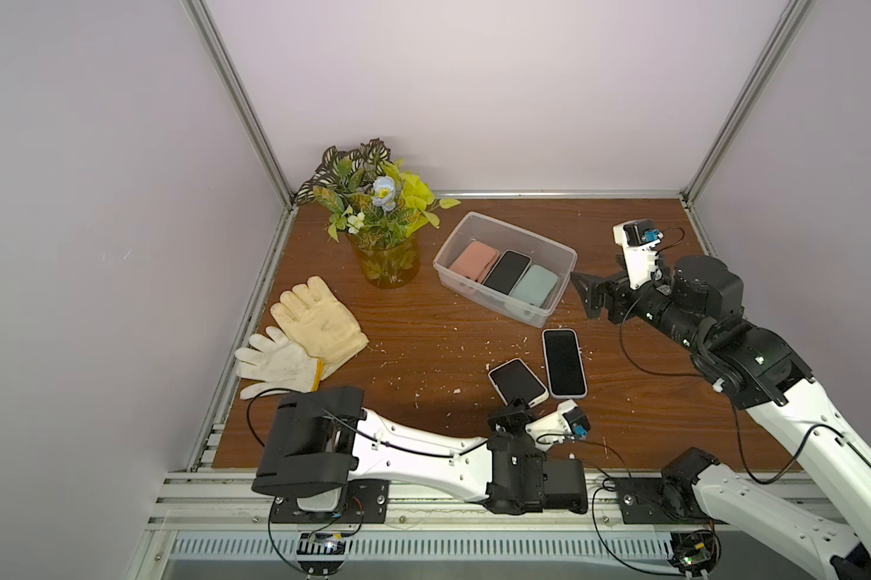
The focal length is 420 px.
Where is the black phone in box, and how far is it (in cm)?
(505, 276), 104.6 cm
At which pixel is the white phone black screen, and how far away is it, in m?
(562, 352), 0.920 m
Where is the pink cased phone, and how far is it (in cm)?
(476, 262), 106.6 cm
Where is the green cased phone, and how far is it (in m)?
(536, 280), 1.036 m
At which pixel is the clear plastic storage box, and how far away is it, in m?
(514, 272), 1.048 m
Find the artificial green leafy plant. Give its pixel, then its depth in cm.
(375, 202), 87.0 cm
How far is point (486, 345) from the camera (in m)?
0.942
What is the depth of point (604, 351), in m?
0.937
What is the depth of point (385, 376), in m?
0.905
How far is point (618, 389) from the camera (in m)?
0.879
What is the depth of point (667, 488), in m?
0.665
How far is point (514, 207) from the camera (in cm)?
121.5
